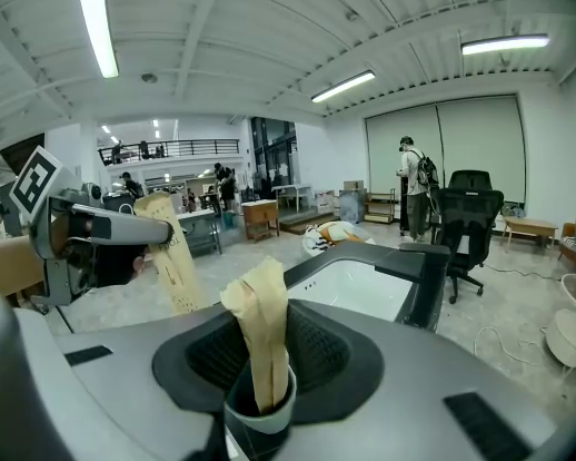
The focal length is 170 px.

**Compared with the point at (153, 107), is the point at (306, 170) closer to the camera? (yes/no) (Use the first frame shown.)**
no

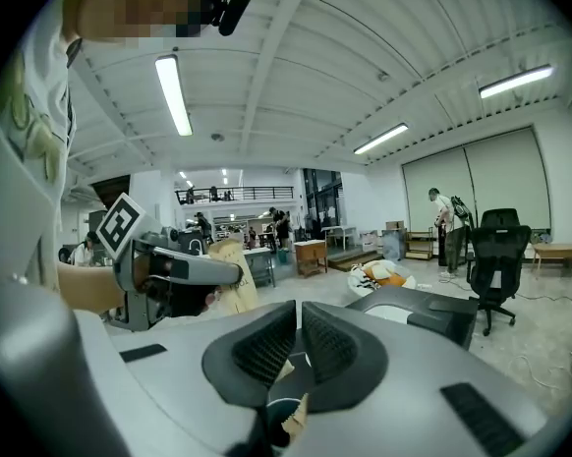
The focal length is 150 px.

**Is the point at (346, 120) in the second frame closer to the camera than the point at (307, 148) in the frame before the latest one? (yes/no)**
yes

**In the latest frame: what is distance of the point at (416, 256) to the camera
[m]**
3.05 metres

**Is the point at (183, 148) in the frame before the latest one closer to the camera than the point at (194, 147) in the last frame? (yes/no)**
no

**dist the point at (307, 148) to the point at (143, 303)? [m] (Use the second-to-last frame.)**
5.77 metres

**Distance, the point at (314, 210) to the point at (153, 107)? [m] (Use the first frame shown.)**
4.67 metres

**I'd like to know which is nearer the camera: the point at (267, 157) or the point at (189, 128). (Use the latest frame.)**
the point at (189, 128)

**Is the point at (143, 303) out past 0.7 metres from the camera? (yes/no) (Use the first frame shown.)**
yes

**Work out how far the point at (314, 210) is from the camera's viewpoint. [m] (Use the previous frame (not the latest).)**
5.08 metres

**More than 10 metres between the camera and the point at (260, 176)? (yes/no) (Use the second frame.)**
no

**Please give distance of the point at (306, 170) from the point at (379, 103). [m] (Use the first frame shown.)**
3.02 metres

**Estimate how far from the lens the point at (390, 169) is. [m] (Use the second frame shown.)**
3.76 metres

